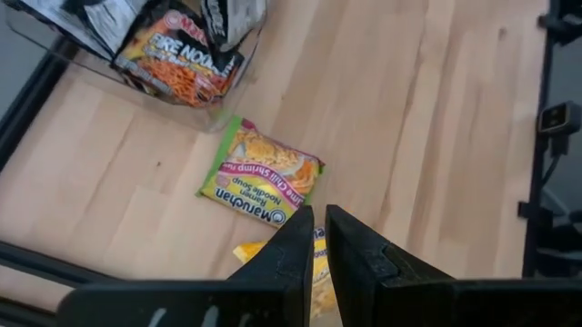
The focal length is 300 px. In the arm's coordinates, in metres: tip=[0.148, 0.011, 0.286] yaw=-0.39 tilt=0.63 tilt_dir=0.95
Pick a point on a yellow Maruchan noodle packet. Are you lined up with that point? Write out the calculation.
Yellow Maruchan noodle packet: at (264, 173)
Where the gripper would land if lowered straight down: (266, 237)
Gap right in the picture ≈ -0.006 m
Gap up in the picture ≈ 0.078 m
Picture right, in the arm's axes = (cos(yaw), sin(yaw)) = (cos(-0.39), sin(-0.39)) = (0.925, -0.380)
Picture up, in the arm's axes = (-sin(yaw), cos(yaw)) = (0.380, 0.925)
Move = gap right × picture right + gap up × picture up = -0.006 × (0.925, -0.380) + 0.078 × (0.380, 0.925) = (0.024, 0.074) m
Goal = tip + move = (0.148, 0.011) + (0.024, 0.074) = (0.172, 0.085) m
Distance to move = √(0.024² + 0.074²) = 0.078 m
Lined up (within 0.02 m)? 0.078 ≥ 0.02, so no
